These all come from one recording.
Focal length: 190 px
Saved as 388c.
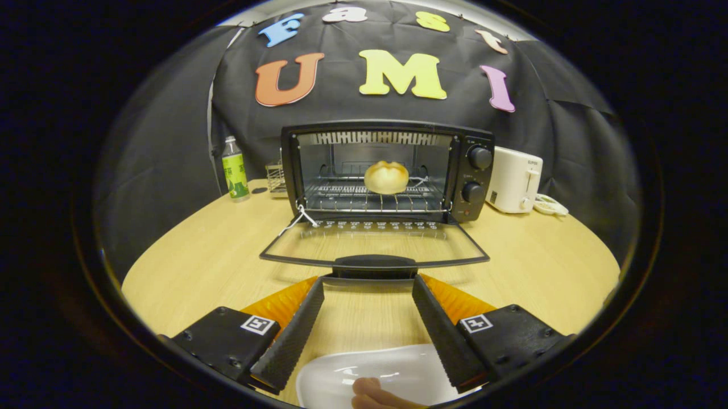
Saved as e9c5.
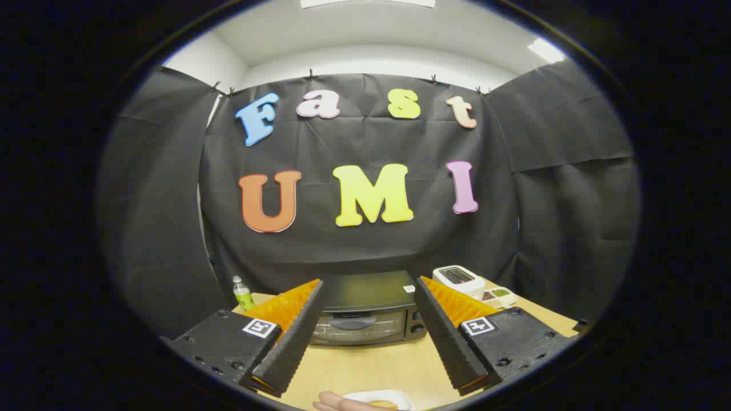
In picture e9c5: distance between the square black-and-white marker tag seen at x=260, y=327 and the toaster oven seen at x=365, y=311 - 13.7 inches.
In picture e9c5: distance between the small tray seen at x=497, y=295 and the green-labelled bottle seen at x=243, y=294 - 36.0 inches.
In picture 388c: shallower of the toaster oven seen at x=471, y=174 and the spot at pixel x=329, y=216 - The toaster oven seen at x=471, y=174.
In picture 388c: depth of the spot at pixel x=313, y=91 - 21.0 inches.
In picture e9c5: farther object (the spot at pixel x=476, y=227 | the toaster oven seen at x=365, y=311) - The spot at pixel x=476, y=227.
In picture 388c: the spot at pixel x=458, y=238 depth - 11.1 inches.
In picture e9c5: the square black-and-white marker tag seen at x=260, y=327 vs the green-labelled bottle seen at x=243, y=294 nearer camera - The square black-and-white marker tag.
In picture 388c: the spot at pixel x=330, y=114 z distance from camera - 22.6 inches.
